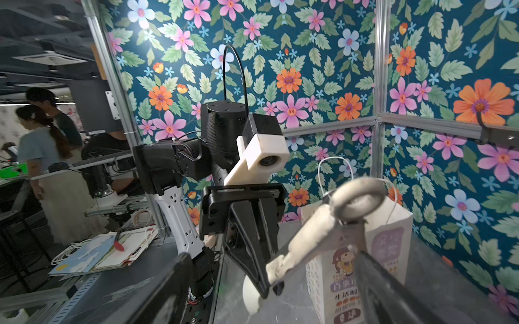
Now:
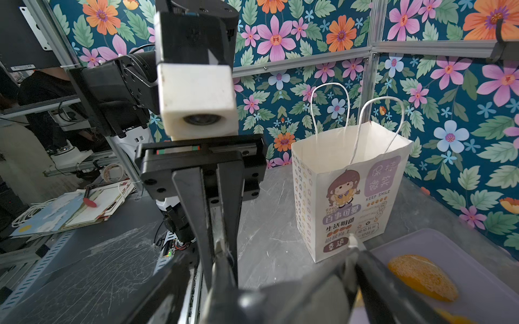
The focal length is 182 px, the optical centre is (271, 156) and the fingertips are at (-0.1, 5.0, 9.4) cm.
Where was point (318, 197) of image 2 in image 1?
[324, 262]
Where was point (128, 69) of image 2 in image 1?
[181, 152]
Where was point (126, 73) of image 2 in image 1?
[179, 155]
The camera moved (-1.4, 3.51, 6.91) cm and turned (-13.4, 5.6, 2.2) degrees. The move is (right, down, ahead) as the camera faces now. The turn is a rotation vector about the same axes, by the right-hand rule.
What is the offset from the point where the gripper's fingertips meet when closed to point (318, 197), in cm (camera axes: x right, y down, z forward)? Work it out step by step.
In image 1: (324, 262)
Lens distortion: small
Without the rotation = (324, 262) rotated by (13.4, -5.6, -2.2) degrees = (304, 208)
Disparity in x = 304 - 318 = -14 px
Pixels from centre = 304 - 271 = 33 px
Depth = (focal length × move right - pixels from centre × move ahead) / disparity = (182 × (-1.4) - 33 × 6.91) / (-14) = (-254.8 - 228.03) / (-14) = -482.83 / (-14) = 34.5 cm
Right of the camera ≈ 8.8 cm
Down from the camera ≈ 7.3 cm
Offset = (right, down, depth) - fingertips = (8.8, 7.3, 34.5) - (-0.1, 5.0, 9.4) = (8.9, 2.3, 25.1) cm
If I closed now, would that point be between the fingertips? no
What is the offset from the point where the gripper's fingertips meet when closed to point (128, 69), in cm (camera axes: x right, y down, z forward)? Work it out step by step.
In image 1: (181, 152)
Lens distortion: small, but non-square pixels can throw off triangulation
Depth by eye ≈ 20.5 cm
Right of the camera ≈ -16.2 cm
Down from the camera ≈ -9.2 cm
Offset = (right, down, depth) - fingertips = (-16.2, -9.2, 20.5) - (-0.1, 5.0, 9.4) = (-16.1, -14.2, 11.1) cm
If I closed now, would that point be between the fingertips? no
